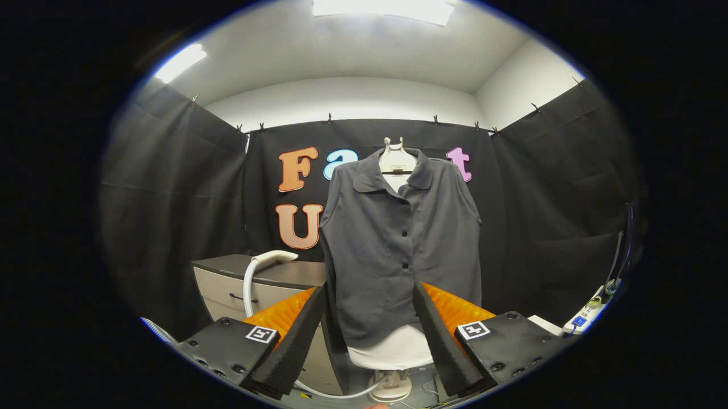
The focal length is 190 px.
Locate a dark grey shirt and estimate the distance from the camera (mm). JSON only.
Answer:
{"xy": [401, 244], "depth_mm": 455}

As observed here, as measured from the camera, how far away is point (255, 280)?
1.422ft

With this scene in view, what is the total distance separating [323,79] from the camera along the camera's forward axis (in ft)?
5.900

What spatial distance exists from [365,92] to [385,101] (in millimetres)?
302

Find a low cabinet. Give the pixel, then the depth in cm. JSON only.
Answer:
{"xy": [250, 284], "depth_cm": 41.7}

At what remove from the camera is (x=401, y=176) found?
514 mm

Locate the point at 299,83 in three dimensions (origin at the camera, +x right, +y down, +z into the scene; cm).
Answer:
(-91.6, -196.2, 175.4)

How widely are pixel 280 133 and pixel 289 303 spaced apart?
56.72 inches

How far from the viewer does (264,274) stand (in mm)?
471

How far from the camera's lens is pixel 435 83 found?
1.941 meters

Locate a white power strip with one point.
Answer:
(586,318)

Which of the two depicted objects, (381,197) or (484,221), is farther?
(484,221)

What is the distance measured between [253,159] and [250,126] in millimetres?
402

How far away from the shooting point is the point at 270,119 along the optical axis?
1624 millimetres

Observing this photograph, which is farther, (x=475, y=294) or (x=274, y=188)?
(x=274, y=188)

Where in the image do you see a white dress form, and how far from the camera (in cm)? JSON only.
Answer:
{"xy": [392, 346], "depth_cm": 38.7}

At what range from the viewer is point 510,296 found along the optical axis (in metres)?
0.879

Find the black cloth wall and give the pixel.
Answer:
(557, 199)

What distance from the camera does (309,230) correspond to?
109.8cm

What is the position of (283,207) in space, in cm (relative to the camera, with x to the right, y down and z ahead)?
(-54.0, -3.4, 109.7)

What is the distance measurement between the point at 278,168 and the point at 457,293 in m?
1.251

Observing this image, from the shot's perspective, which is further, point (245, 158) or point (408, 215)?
point (245, 158)
